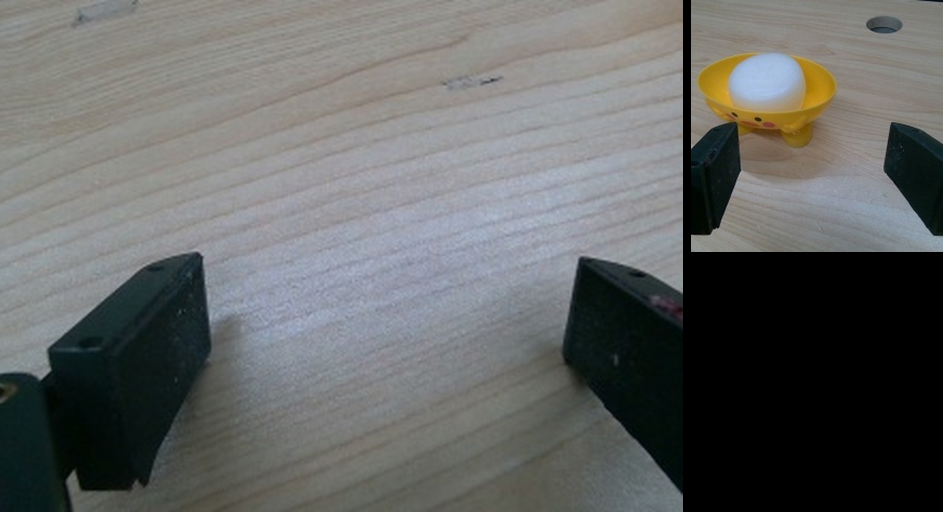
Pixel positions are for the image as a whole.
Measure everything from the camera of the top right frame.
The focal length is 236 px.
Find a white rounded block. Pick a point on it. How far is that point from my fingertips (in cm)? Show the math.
Where the fingertips would meet: pixel (811, 143), depth ≈ 11.2 cm
White rounded block: pixel (767, 81), depth ≈ 18.7 cm
Forward = object depth - fingertip depth = 18.7 - 11.2 = 7.5 cm
Right of the fingertips ≈ -3.0 cm
Down from the fingertips ≈ -4.5 cm
Total distance = √(forward² + right² + down²) = √(7.5² + (-3.0)² + (-4.5)²) = 9.2 cm
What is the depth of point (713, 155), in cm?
7.7
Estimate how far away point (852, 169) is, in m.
0.202
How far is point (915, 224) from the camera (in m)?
0.170
